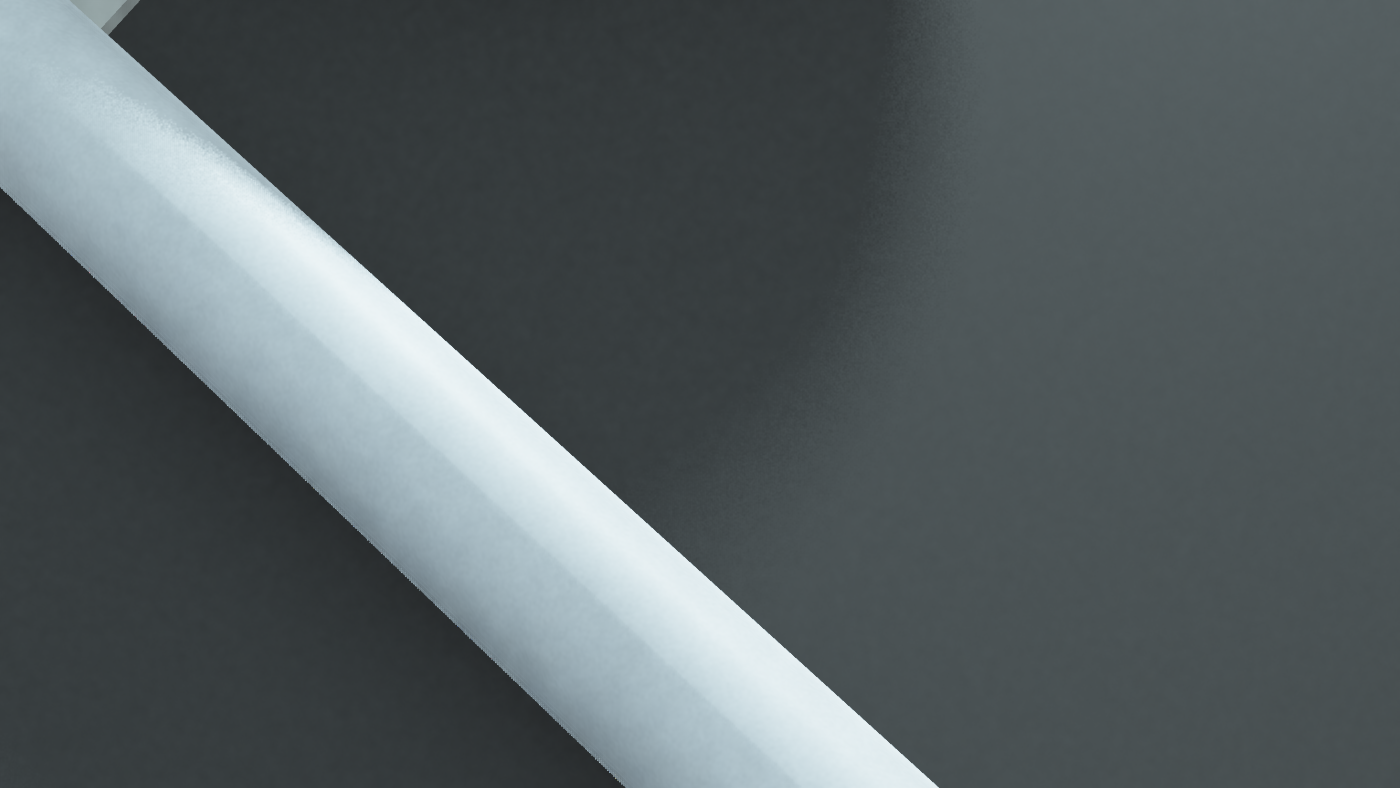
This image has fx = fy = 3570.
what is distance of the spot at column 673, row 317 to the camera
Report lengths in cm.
48.0cm
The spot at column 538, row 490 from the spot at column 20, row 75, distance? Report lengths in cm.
9.8cm
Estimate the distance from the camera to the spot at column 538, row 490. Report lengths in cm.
42.8cm
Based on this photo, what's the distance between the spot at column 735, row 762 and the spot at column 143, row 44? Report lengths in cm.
16.3cm
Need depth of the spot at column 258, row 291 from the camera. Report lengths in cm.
44.8cm
